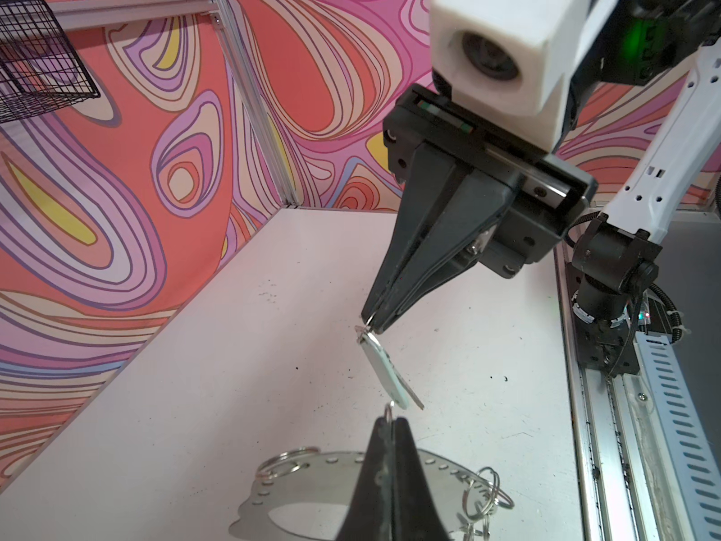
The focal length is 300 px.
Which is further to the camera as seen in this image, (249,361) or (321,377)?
(249,361)

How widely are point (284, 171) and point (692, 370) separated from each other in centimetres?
94.6

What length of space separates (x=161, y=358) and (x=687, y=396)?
0.792 metres

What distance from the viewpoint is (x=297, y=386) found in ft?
1.554

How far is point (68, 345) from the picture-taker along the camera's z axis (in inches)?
21.56

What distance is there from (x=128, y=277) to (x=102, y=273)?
0.132 feet

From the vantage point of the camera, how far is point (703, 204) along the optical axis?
0.537m

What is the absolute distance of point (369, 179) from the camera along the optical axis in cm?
82.0

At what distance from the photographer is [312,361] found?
499mm

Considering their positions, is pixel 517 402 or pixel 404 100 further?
pixel 517 402

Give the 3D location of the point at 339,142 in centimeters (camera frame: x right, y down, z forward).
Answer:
(-4.8, -31.0, 78.8)

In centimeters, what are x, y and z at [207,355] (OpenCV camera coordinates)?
(-26.3, 13.9, 56.2)

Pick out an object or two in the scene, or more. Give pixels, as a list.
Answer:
- thin ring (369, 322)

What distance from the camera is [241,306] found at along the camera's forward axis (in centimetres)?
63.6

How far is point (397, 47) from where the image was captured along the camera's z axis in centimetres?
59.8

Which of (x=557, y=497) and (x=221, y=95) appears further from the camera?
(x=221, y=95)

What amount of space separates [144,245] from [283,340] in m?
0.339

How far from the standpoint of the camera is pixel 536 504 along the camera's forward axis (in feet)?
0.997
